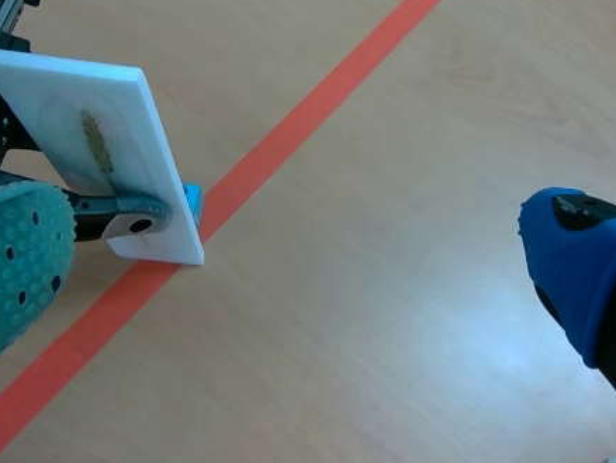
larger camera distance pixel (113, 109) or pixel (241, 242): Pixel (241, 242)
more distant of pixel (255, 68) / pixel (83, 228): Pixel (255, 68)
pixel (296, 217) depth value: 0.315 m
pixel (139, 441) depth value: 0.269 m
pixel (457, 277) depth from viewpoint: 0.304 m
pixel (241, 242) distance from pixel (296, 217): 0.034 m
